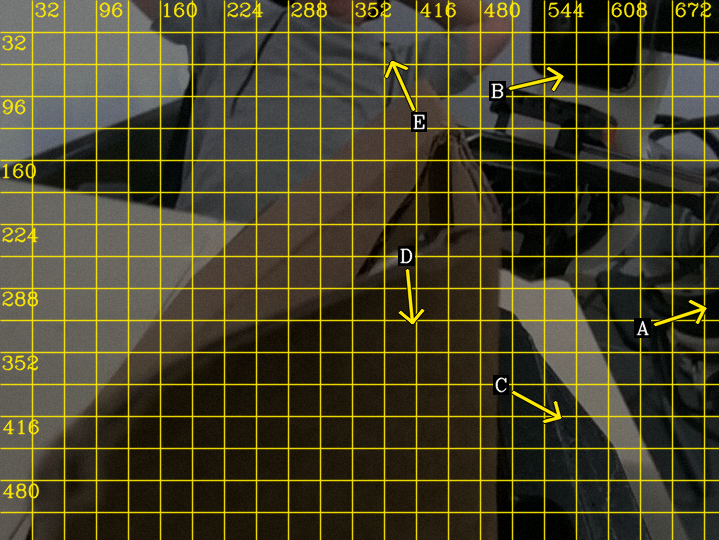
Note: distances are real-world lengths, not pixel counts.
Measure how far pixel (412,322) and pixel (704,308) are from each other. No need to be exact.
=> 32 cm
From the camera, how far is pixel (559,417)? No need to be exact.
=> 7 cm
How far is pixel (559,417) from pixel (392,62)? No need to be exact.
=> 101 cm
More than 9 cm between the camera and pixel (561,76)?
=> yes
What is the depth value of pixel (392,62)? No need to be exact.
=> 101 cm
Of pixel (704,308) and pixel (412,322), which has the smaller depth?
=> pixel (412,322)
